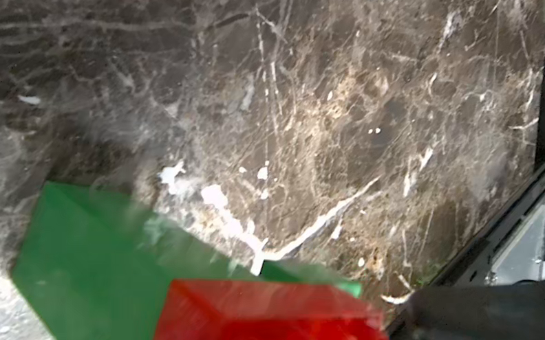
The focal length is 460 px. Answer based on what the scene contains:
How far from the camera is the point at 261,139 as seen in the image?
8.68 inches

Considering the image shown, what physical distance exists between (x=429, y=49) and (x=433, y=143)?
70 millimetres

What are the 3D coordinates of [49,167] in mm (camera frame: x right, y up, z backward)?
(-72, 2, -160)

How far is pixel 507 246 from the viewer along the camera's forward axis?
19.36 inches

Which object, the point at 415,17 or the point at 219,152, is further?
the point at 415,17

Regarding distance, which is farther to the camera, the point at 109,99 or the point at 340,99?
the point at 340,99

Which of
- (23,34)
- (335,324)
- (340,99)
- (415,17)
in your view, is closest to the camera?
(335,324)

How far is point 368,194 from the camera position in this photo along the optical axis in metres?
0.294

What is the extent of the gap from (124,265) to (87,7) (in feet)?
0.271

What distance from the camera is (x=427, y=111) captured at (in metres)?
0.323

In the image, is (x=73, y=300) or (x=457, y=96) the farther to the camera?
(x=457, y=96)

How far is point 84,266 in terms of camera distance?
0.436 ft

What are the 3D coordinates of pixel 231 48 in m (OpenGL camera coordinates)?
(-0.017, 0.049, -0.196)

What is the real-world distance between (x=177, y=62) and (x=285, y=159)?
3.03 inches

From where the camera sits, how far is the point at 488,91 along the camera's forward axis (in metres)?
0.390

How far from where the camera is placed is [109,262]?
0.413 ft

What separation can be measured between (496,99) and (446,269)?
153 millimetres

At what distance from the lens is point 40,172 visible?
0.159 metres

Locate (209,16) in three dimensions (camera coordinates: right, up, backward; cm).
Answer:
(-2.5, 5.8, -18.5)

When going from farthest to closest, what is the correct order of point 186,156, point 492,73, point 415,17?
point 492,73 > point 415,17 > point 186,156

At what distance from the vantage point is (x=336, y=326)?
0.371 ft

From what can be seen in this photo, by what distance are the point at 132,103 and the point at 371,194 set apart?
0.173 meters

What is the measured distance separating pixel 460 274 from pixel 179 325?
14.31 inches
